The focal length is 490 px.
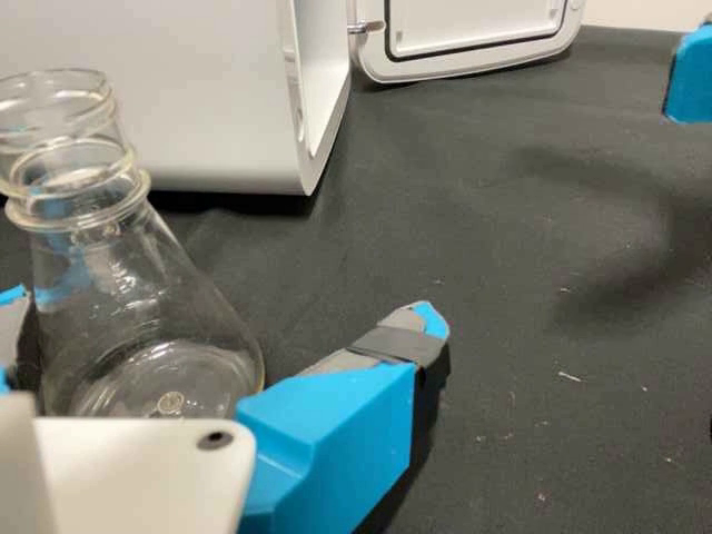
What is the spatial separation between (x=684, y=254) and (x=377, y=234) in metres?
0.17

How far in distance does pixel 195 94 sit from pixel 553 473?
25.2 cm

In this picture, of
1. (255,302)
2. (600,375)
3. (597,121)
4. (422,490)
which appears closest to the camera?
(422,490)

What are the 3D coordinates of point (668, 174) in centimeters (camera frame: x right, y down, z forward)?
(22.4, -6.7, 35.6)

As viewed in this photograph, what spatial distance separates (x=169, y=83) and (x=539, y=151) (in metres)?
0.28

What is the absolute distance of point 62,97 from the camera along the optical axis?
0.427 ft

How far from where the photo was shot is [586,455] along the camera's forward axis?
0.19 metres

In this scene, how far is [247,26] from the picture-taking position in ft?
0.82

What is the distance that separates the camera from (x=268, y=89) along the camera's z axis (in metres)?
0.27

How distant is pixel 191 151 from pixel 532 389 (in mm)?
229

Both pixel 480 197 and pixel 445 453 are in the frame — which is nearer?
pixel 445 453

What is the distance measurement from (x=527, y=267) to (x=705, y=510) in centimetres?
13.8

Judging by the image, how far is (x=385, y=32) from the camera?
0.49m

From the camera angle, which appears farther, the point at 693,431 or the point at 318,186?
the point at 318,186

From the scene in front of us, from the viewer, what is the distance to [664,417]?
0.20m

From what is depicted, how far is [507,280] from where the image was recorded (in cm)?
27.0

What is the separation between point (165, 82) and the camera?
0.27 meters

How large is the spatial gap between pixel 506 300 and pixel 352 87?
349mm

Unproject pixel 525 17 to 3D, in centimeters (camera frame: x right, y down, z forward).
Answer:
(18.7, -27.1, 54.1)

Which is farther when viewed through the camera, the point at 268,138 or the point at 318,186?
the point at 318,186

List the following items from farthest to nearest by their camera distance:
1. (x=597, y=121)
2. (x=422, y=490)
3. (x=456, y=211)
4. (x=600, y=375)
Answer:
(x=597, y=121)
(x=456, y=211)
(x=600, y=375)
(x=422, y=490)

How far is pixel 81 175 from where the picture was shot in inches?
5.12

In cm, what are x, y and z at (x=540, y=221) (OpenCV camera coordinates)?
(11.9, -3.0, 31.5)
